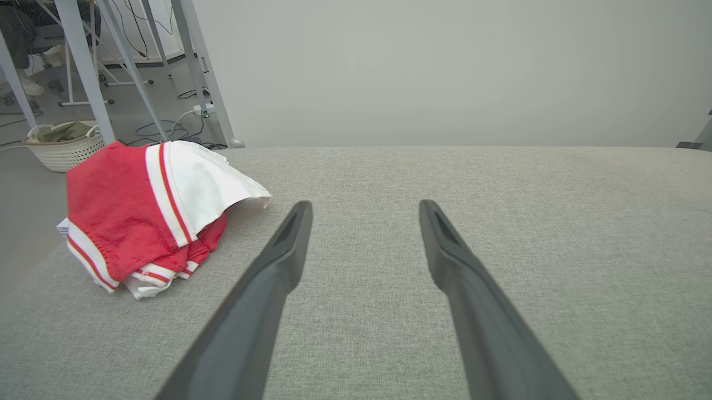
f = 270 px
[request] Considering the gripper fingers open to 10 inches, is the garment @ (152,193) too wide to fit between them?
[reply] no
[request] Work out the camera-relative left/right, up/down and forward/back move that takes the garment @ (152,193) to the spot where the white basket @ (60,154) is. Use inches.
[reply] left by 38.3 inches, up by 5.6 inches, forward by 30.4 inches
